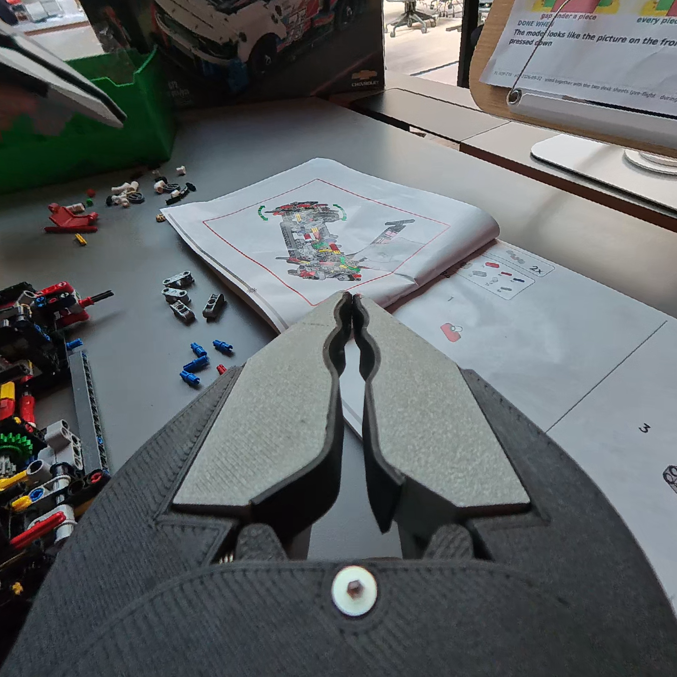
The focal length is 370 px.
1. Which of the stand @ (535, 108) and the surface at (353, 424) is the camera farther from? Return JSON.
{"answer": "stand @ (535, 108)"}
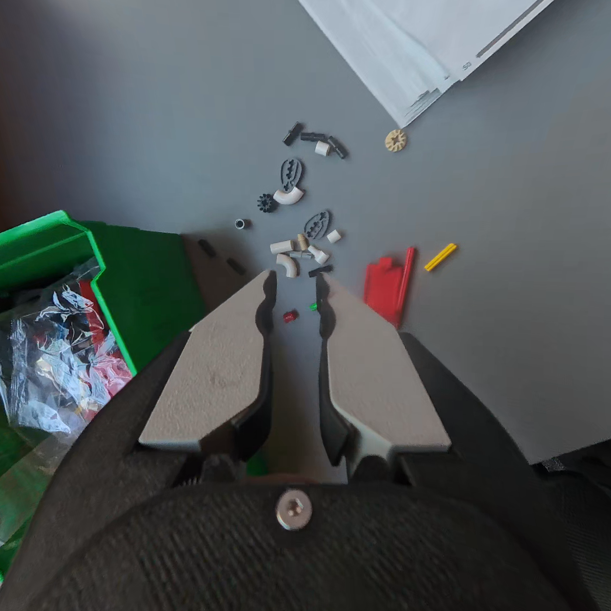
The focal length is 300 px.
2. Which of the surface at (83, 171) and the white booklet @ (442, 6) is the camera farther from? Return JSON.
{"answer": "surface at (83, 171)"}
